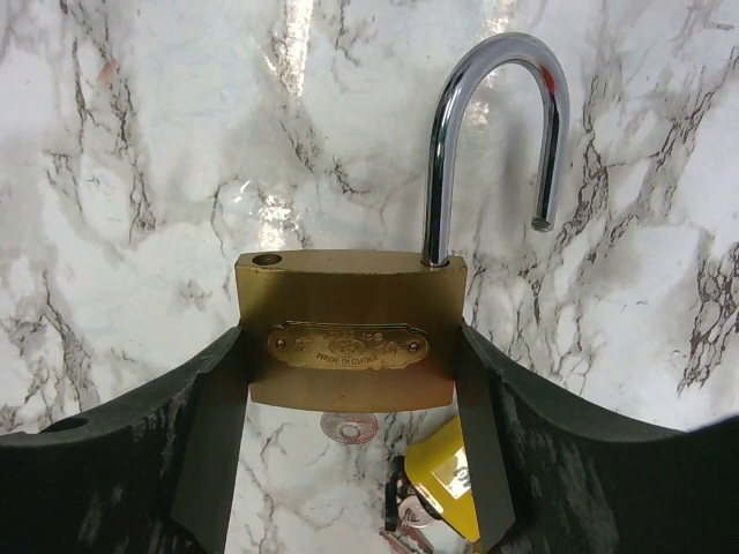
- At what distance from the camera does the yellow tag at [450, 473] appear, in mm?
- About 204 mm
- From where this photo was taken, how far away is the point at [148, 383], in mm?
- About 98 mm
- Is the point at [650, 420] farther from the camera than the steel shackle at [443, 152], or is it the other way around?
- The point at [650, 420]
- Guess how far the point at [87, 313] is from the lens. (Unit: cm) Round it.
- About 23 cm
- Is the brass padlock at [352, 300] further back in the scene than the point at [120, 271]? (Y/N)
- N
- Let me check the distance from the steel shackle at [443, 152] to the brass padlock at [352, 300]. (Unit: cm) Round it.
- About 5 cm
